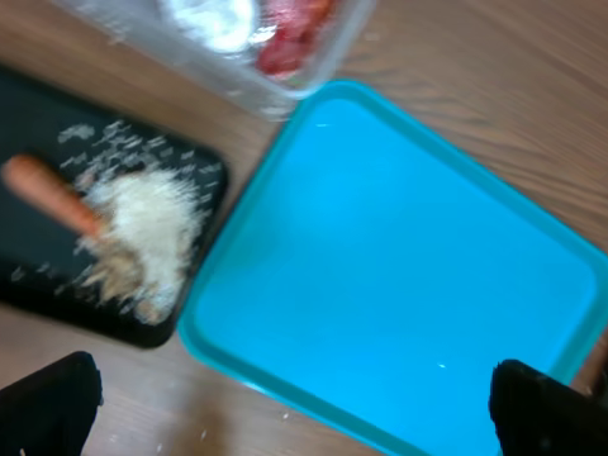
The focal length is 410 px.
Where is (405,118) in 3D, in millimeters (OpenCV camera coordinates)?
(97, -104, 393)

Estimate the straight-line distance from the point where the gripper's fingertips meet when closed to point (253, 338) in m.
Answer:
0.32

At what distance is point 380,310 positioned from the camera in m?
0.42

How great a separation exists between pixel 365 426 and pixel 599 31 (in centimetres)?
48.4

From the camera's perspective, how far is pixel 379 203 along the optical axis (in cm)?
41.1

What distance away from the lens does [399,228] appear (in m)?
0.42

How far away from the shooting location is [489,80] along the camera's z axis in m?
0.42

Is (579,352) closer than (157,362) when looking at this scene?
No

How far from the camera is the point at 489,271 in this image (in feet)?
1.45

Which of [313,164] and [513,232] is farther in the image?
[513,232]

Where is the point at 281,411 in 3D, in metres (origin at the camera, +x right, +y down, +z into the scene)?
(-0.023, 0.189, 0.422)

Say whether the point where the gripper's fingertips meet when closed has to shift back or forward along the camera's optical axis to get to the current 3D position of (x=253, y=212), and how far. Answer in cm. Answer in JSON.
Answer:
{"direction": "forward", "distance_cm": 29.6}

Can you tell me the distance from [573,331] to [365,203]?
0.29 meters

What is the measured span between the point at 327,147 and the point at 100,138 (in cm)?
20.6

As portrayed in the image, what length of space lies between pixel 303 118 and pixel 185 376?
27.5 cm

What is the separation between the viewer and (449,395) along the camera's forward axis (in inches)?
17.70

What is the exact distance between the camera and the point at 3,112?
0.35m

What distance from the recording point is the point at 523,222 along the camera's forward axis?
44.1 centimetres

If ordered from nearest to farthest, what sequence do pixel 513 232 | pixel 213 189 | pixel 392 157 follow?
pixel 213 189 < pixel 392 157 < pixel 513 232

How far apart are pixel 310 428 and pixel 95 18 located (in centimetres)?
44.3

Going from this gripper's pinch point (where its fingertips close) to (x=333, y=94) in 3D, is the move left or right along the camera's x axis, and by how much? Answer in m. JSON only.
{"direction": "right", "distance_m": 0.030}

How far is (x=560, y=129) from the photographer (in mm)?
440

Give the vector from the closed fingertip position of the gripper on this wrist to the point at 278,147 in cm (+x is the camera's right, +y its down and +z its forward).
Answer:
(-2.1, -10.8, 28.2)

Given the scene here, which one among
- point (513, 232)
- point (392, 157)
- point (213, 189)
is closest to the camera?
point (213, 189)

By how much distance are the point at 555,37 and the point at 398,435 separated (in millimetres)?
451

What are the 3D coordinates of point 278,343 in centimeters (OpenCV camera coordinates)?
(-2.6, 11.6, 41.1)

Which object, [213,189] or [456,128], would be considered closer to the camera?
[213,189]
